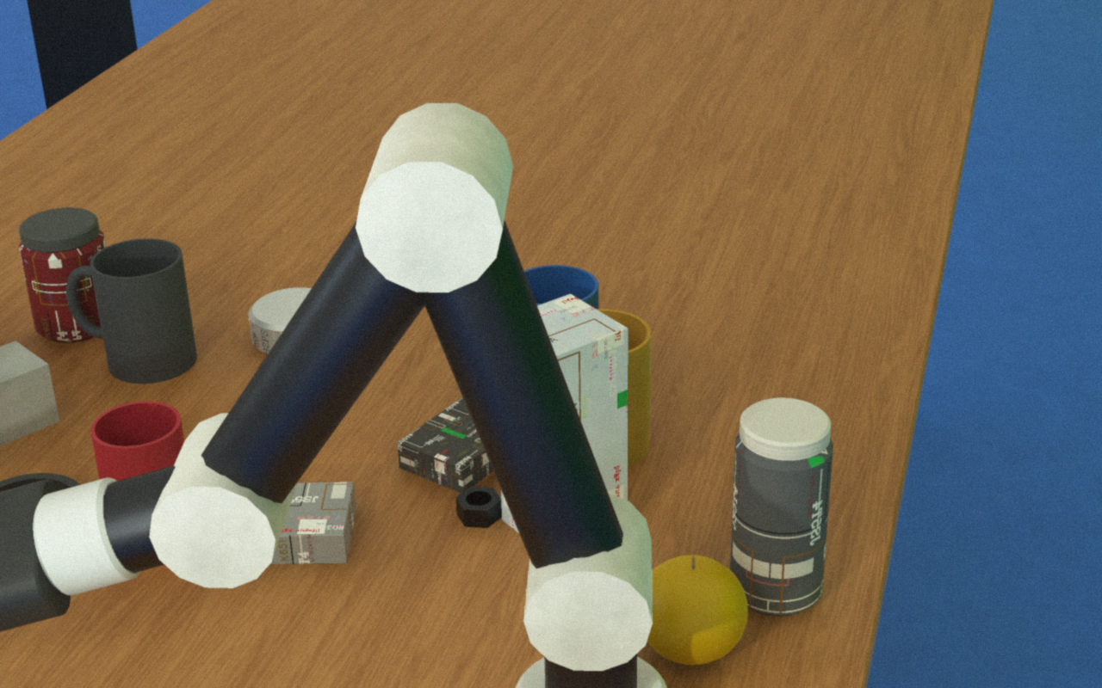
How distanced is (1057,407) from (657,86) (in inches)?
50.00

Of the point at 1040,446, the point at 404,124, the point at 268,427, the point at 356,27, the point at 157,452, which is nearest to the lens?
the point at 404,124

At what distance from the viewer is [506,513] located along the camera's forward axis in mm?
1291

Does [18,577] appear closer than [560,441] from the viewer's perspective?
No

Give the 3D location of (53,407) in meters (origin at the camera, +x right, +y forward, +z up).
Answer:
(-0.436, 1.436, -0.055)

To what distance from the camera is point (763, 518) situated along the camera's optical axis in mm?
1146

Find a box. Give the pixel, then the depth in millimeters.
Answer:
[446, 450], 1343 millimeters

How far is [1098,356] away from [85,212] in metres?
2.216

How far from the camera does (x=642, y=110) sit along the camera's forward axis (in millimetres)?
2068

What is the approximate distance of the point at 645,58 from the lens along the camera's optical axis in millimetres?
2234

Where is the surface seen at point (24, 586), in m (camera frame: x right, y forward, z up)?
(-0.325, 1.012, -0.150)

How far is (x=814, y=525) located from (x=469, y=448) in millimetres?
320

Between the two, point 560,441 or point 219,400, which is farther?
point 219,400

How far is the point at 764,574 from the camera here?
1.168 meters

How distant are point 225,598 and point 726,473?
0.417 metres

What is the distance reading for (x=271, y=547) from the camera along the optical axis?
3.291 ft

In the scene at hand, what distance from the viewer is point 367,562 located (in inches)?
49.51

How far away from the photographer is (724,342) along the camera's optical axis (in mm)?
1544

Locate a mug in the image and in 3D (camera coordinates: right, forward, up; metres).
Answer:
(139, 310), at (-0.367, 1.463, 0.030)
